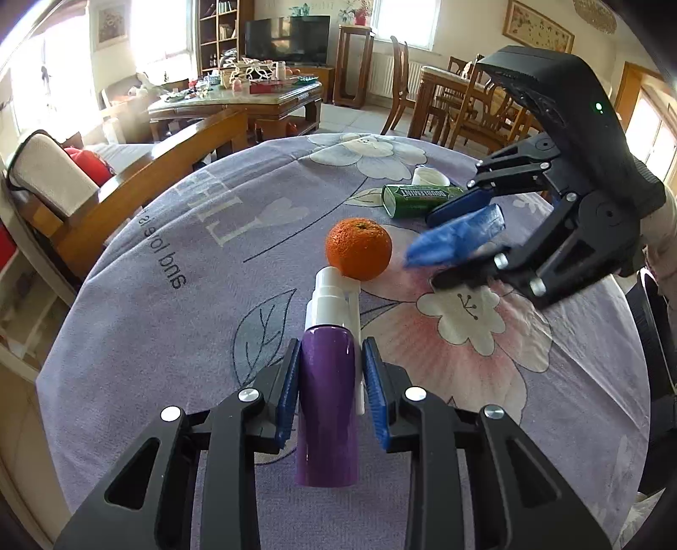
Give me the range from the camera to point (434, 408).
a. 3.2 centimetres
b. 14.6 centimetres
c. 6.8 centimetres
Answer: c. 6.8 centimetres
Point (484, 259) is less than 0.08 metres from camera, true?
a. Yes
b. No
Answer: b. No
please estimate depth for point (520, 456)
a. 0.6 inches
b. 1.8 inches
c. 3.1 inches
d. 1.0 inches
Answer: b. 1.8 inches
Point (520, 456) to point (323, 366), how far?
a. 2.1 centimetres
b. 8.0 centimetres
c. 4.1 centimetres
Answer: b. 8.0 centimetres
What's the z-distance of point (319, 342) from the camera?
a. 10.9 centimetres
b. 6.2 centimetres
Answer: a. 10.9 centimetres
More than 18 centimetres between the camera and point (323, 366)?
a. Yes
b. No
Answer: b. No
